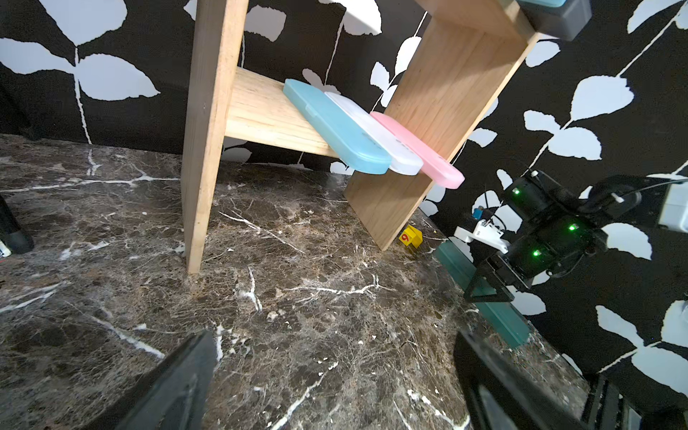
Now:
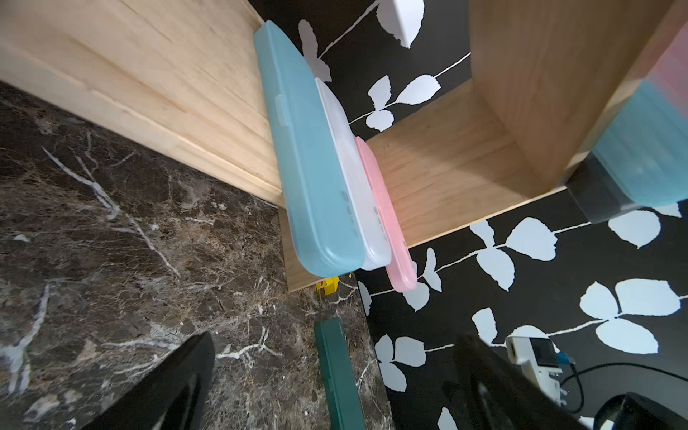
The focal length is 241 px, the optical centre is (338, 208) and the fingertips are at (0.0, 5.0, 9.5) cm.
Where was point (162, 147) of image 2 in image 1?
[272, 141]
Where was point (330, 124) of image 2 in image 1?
[343, 108]
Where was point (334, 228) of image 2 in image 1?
[361, 145]
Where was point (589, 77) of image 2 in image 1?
out of view
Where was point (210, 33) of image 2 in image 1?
[266, 99]
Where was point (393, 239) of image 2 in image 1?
[424, 154]
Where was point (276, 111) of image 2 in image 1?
[308, 112]
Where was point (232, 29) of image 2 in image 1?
[272, 93]
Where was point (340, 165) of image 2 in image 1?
[358, 124]
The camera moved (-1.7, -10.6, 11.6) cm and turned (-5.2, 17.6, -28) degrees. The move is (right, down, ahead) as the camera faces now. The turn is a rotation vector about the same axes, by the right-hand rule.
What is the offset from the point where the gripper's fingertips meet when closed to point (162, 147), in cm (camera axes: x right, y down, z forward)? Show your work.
In image 1: (272, 141)
Lens distortion: small, but non-square pixels can throw off triangulation
Depth ≈ 10.8 cm
Right of the camera = (x - centre x) × depth / focal length = (162 - 338) × 10.8 / 241 = -7.9 cm
Down from the camera = (y - centre y) × depth / focal length = (147 - 208) × 10.8 / 241 = -2.7 cm
Offset = (right, down, depth) - fingertips = (-7.9, -2.7, 10.8) - (0.0, 5.0, 9.5) = (-7.9, -7.7, 1.3) cm
Between the fingers? no
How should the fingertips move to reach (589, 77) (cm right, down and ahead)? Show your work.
In image 1: out of view, so can't triangulate
Depth ≈ 16.4 cm
Right of the camera ≈ 17.2 cm
Down from the camera ≈ -8.4 cm
Offset = (right, down, depth) - fingertips = (17.2, -8.4, 16.4) - (0.0, 5.0, 9.5) = (17.2, -13.4, 6.9) cm
Between the fingers? no
